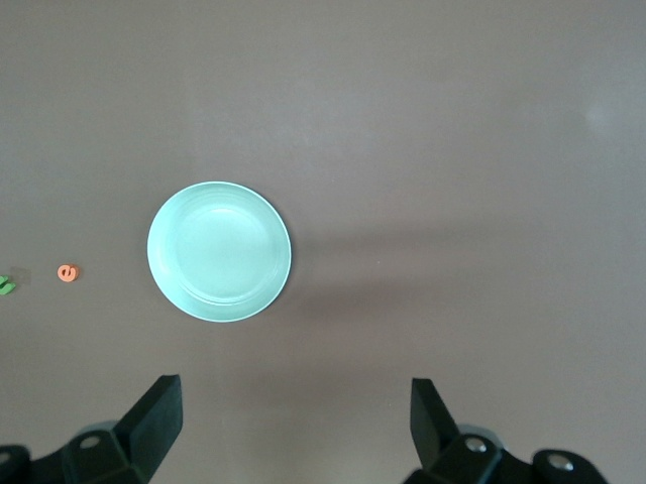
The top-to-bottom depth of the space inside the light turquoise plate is 2.2 centimeters.
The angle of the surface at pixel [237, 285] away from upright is 88 degrees.
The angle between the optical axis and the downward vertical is 9 degrees.
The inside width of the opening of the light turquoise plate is 18.6 centimeters.
